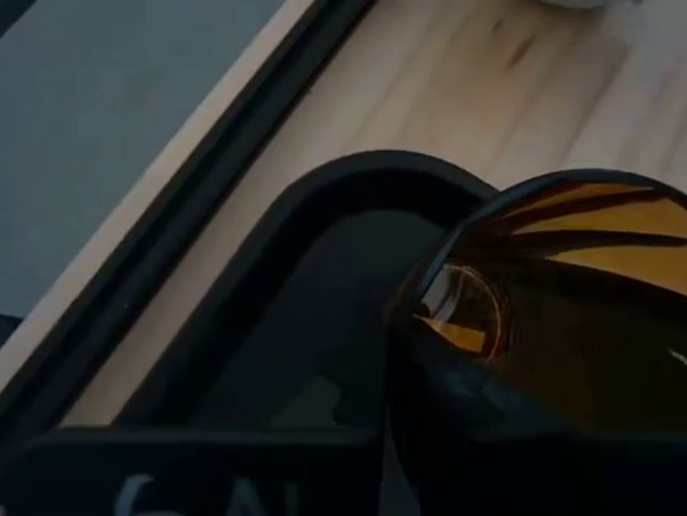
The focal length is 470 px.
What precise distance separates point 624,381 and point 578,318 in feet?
0.066

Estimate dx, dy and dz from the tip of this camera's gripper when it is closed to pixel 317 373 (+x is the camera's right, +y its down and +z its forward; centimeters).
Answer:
(-2.3, 2.5, 7.3)

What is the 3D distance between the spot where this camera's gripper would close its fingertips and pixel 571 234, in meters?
0.064

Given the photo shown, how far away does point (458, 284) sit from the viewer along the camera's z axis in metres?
0.142

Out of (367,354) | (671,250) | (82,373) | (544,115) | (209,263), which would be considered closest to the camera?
(367,354)

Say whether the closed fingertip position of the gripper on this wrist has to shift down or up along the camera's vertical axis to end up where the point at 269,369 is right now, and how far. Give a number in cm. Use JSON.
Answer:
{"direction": "down", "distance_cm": 2.3}

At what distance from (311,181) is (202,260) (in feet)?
0.174

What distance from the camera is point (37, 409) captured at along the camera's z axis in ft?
0.504

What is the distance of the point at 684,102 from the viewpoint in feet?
0.709

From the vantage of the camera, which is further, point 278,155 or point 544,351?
point 278,155

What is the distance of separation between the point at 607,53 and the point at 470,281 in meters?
0.158

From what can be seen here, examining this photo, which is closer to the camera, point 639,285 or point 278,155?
point 639,285

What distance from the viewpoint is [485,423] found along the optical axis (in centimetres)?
6.0

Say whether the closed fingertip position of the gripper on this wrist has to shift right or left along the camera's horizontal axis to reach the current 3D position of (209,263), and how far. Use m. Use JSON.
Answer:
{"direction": "left", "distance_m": 0.065}

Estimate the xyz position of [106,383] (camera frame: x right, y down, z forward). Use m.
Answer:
(-0.085, 0.045, 0.167)

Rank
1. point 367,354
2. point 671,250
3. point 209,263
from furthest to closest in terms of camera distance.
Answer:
1. point 209,263
2. point 671,250
3. point 367,354

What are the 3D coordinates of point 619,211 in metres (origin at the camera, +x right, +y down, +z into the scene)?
(0.076, -0.013, 0.125)

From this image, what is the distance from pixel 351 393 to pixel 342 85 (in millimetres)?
168

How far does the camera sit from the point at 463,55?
21.4 cm

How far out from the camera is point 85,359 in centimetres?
16.1

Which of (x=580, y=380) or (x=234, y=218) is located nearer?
(x=580, y=380)

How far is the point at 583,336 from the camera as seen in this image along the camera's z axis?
0.424ft

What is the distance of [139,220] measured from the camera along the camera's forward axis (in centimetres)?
17.3

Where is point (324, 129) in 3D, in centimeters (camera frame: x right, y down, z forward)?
(-0.8, -5.5, 20.0)

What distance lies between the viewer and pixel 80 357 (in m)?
0.161

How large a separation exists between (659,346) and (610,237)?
3.2 cm
